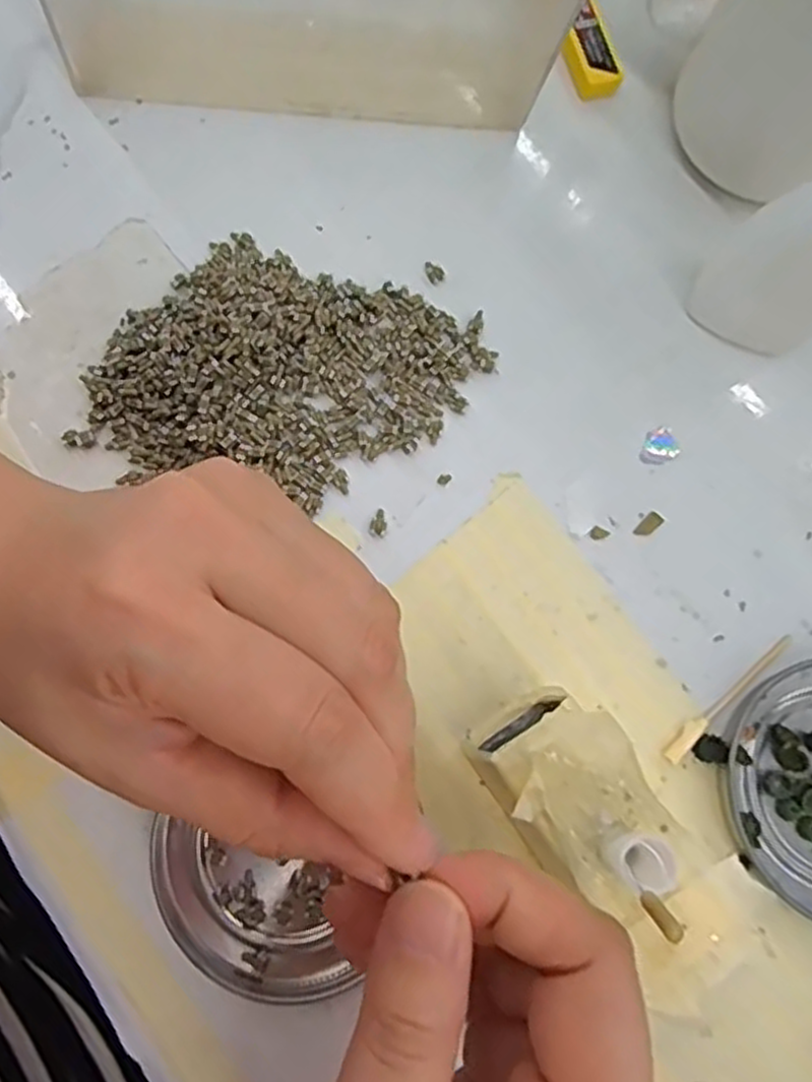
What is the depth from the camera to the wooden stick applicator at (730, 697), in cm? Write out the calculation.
Edge pixels: (785, 636), (665, 761)
Physical size across the view ~ 5.6 cm
Size in the image = sqrt((785 - 665)**2 + (761 - 636)**2) = 173 px
Focal length ~ 750 px
Depth = focal length * physical size / size in the image = 750 * 5.6 / 173 = 24.3 cm
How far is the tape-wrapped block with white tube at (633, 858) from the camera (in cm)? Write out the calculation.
Edge pixels: (521, 710), (727, 977)
Physical size across the view ~ 9.5 cm
Size in the image = sqrt((727 - 521)**2 + (977 - 710)**2) = 337 px
Depth = focal length * physical size / size in the image = 750 * 9.5 / 337 = 21.1 cm
